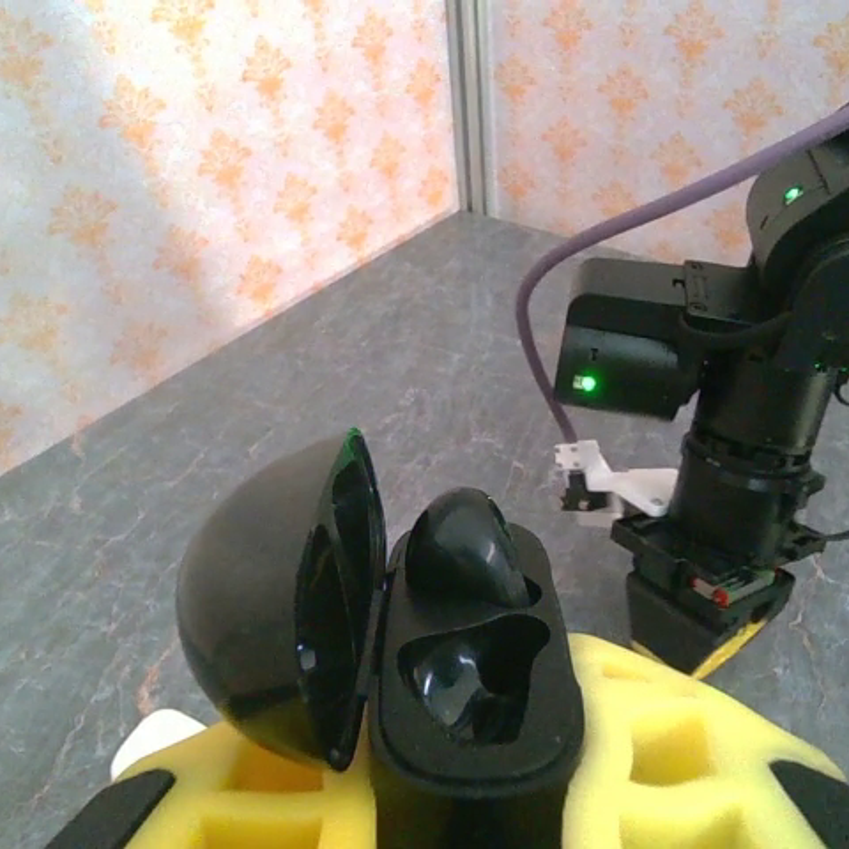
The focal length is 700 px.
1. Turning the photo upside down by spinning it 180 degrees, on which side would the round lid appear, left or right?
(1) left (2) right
(2)
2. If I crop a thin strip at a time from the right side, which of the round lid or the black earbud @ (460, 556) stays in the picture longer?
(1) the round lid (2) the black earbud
(1)
